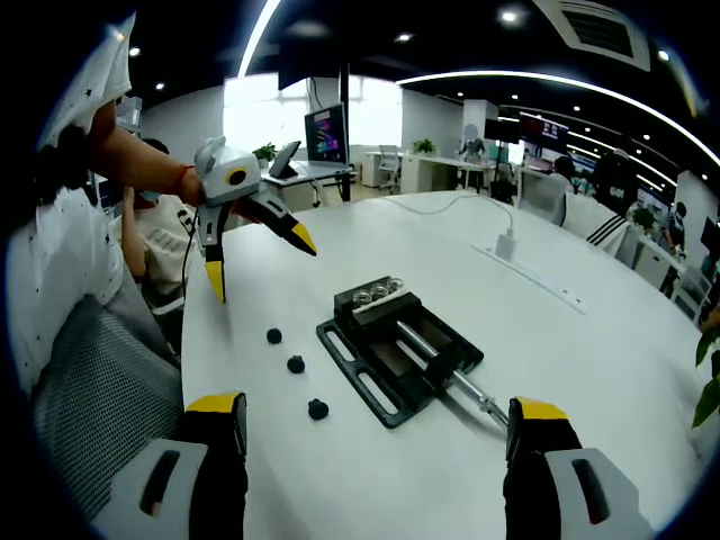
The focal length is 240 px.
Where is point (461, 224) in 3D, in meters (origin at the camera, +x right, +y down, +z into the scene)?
(0.252, -0.168, 0.609)

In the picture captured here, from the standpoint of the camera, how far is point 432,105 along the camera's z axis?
409.6 cm

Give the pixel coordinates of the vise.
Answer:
[399,349]

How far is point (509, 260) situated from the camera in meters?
0.433

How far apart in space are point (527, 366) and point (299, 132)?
177.60 inches

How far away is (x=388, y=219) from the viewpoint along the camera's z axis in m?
0.615

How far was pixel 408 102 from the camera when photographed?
3876 mm

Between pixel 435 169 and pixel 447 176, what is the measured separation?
0.310 metres

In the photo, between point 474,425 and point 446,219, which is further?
point 446,219

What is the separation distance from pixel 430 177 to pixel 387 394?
366.9 cm

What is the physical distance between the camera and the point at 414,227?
1.866 feet

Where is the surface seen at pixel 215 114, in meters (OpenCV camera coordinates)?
(-2.513, -2.788, 2.510)

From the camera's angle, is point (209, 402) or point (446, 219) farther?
point (446, 219)

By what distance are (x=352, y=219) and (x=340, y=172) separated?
0.760 ft

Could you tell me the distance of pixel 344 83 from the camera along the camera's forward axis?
673 mm

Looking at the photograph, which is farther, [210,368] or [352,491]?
[210,368]

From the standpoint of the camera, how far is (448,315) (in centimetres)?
30.5

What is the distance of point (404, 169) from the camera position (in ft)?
10.911
